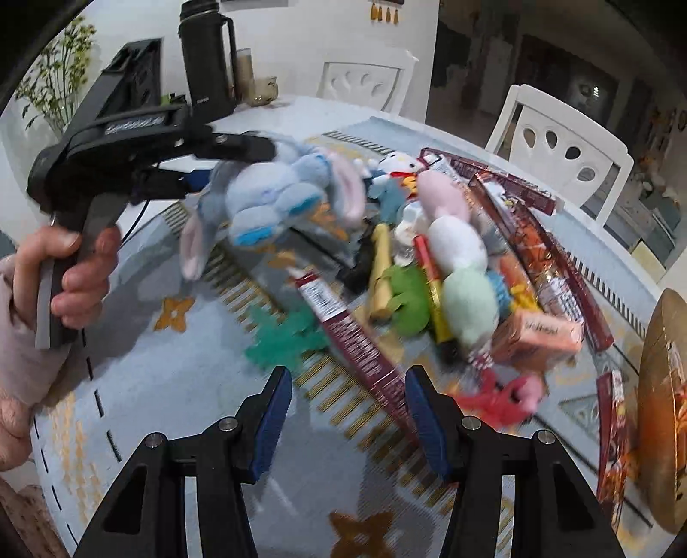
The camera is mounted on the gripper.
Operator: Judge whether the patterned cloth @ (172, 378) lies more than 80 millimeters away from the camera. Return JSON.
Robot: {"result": true}
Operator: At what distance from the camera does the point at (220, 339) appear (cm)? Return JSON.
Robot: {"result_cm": 16.5}
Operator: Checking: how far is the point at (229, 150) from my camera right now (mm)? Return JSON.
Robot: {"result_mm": 138}
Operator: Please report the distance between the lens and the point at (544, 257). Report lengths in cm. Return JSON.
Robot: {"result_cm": 16.6}
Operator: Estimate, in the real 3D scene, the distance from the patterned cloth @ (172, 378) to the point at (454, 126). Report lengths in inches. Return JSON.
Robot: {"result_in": 145.6}
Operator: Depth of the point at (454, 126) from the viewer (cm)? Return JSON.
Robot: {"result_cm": 261.6}
